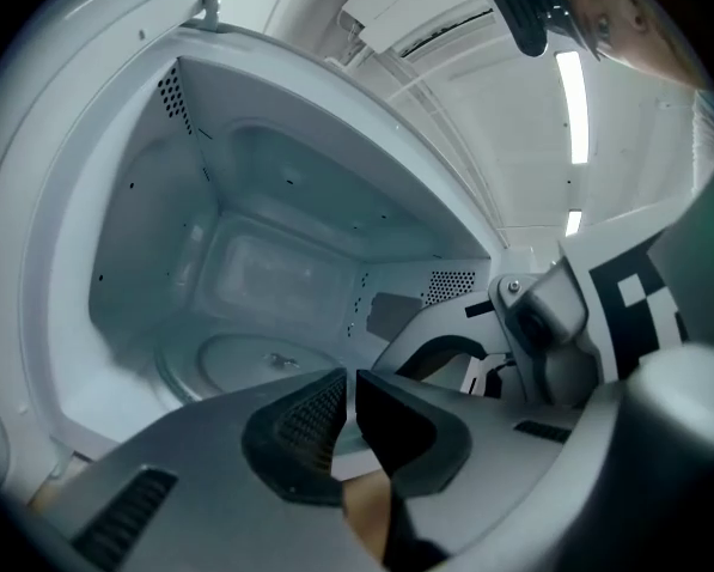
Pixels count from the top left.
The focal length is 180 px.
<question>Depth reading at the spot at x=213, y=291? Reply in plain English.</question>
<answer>Looks like 249 mm.</answer>
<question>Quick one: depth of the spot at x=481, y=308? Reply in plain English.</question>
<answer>About 87 mm from the camera.</answer>
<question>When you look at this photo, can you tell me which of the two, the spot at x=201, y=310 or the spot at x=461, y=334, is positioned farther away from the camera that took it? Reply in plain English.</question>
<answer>The spot at x=201, y=310 is the farther one.</answer>
